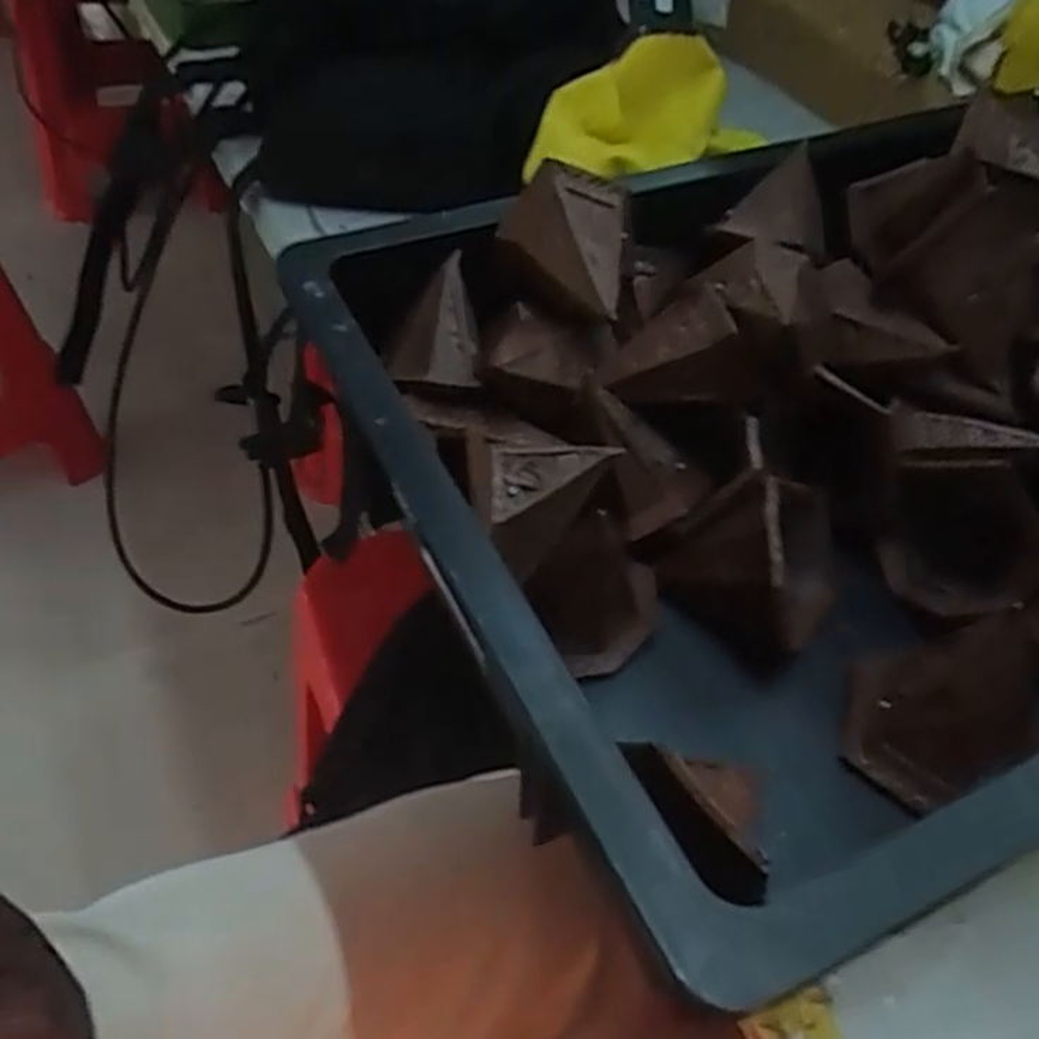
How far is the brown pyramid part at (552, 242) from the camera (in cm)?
38.5
